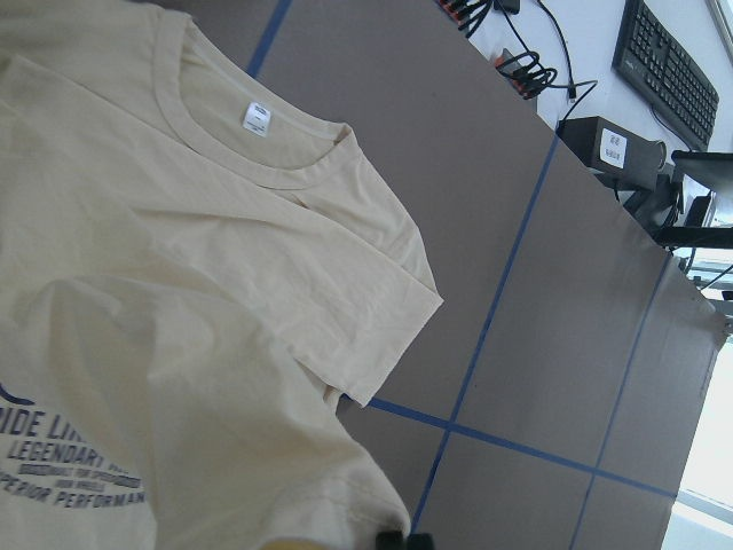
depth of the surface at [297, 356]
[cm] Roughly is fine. 48 centimetres
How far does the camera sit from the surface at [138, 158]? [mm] 388 millimetres
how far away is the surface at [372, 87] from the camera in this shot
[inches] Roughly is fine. 20 inches
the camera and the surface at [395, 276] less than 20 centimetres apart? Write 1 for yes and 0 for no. 0
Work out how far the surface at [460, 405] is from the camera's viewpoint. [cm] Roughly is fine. 65 centimetres
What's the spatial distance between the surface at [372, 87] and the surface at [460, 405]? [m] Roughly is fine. 0.38 metres
